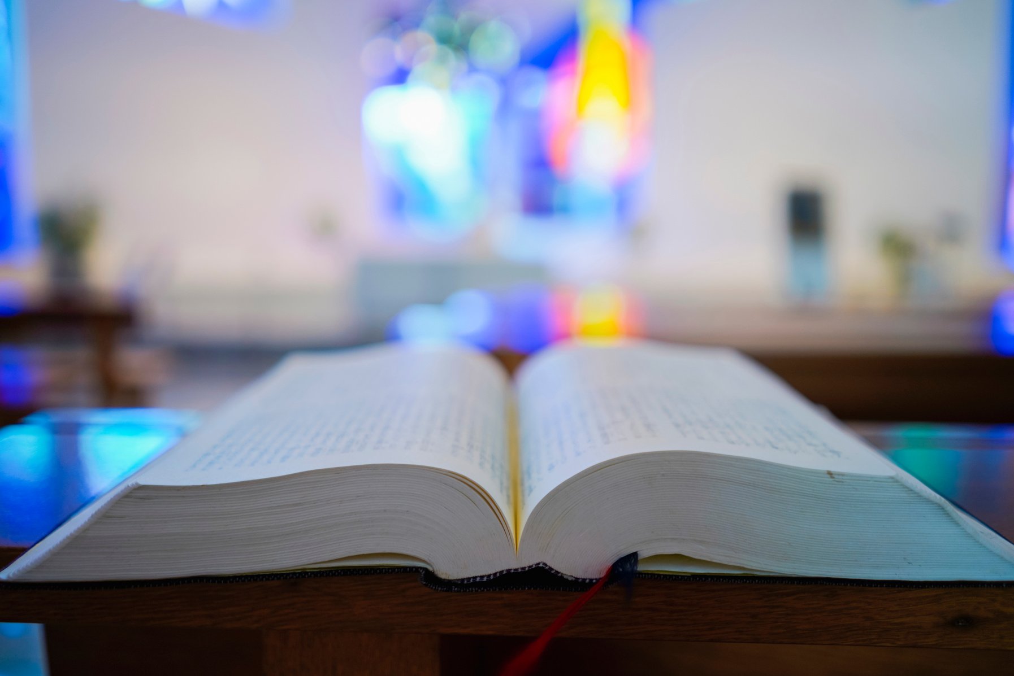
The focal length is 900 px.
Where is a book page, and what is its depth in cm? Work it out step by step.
Location: (357, 419)
Edge pixels: (138, 476), (506, 404)
Size in the image = sqrt((506 - 138)^2 + (476 - 404)^2) = 375 px
True size: about 14.5 cm
Depth = focal length * true size / size in the image = 900 * 14.5 / 375 = 34.8 cm
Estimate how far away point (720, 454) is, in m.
0.322
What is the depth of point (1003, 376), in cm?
48.0
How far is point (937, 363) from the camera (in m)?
0.478
